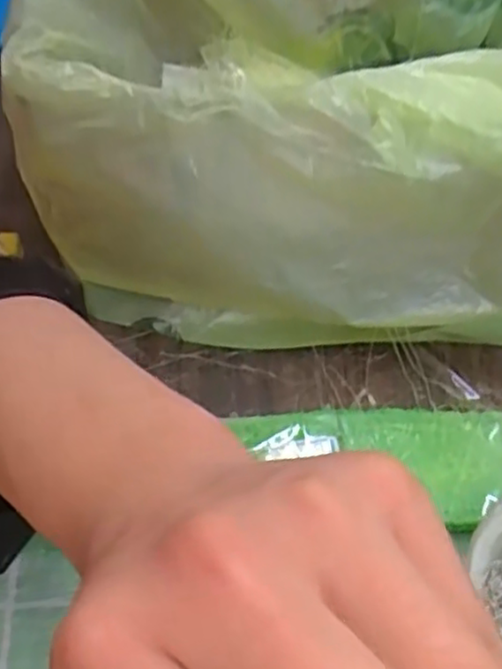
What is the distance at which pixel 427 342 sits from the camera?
0.355m

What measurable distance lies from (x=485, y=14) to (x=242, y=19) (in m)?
0.116

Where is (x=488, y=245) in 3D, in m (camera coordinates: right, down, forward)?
(0.100, -0.034, 0.311)

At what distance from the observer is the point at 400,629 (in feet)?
0.342

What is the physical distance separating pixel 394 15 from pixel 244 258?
0.507ft

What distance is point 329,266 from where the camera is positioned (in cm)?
32.2

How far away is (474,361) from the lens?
358 millimetres

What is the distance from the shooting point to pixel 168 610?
0.347 feet

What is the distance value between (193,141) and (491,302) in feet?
0.474

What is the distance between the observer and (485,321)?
33.6 centimetres

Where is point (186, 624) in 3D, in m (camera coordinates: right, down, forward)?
(-0.010, 0.046, 0.104)

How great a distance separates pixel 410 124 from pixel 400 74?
24 mm

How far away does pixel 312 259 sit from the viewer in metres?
0.321

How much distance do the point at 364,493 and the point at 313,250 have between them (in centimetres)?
20.4

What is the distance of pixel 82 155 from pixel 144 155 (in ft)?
0.082

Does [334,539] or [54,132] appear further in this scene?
[54,132]

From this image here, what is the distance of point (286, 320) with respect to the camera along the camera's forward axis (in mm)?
344

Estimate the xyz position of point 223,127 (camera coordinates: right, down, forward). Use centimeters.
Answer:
(-1.0, -7.4, 29.3)

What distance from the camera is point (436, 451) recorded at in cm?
31.1
